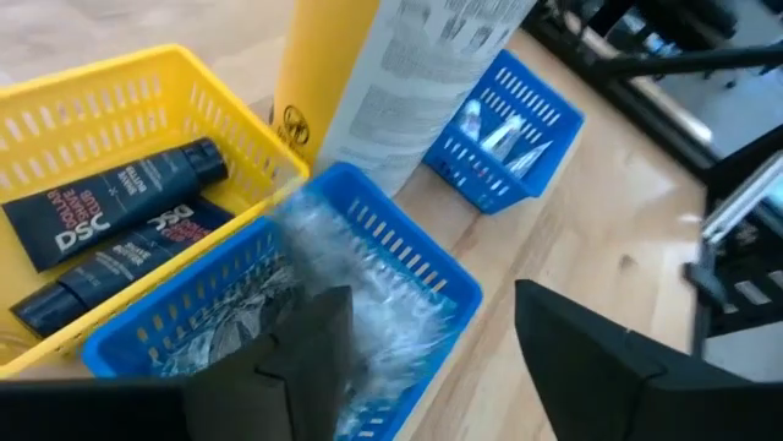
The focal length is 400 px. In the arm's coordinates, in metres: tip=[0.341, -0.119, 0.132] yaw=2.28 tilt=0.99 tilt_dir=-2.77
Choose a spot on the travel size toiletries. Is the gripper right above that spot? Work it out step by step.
Travel size toiletries: at (507, 129)
Spot straight below the gripper: (297, 382)
Error right in the image ≈ 0.162 m
Error up in the image ≈ 0.234 m
Image right, in the arm's axes = (cos(yaw), sin(yaw)) = (cos(2.28), sin(2.28)) = (-0.651, 0.759)
Image up, in the arm's axes = (-sin(yaw), cos(yaw)) = (-0.759, -0.651)
Move = error right · image right + error up · image up = 0.162 · (-0.651, 0.759) + 0.234 · (-0.759, -0.651) = (-0.283, -0.029) m
Target = tip + move = (0.341, -0.119) + (-0.283, -0.029) = (0.058, -0.148) m
Length of the move = √((-0.283)² + (-0.029)²) = 0.284 m
Lined up (within 0.02 m)? 0.284 ≥ 0.02, so no
